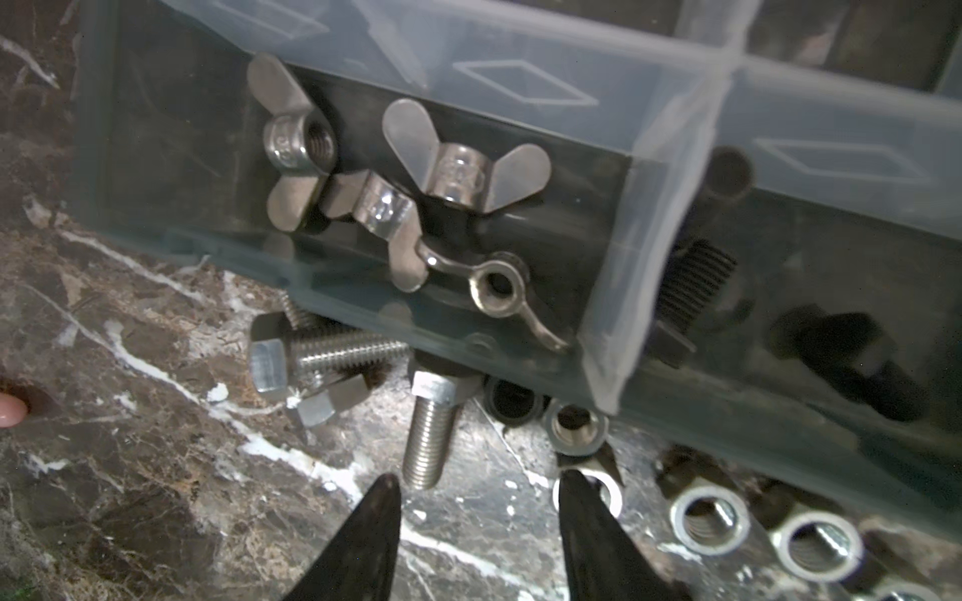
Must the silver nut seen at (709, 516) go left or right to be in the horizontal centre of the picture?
left
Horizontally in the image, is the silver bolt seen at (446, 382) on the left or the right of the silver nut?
left
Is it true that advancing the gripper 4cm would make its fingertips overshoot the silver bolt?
Yes
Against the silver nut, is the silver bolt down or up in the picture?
up
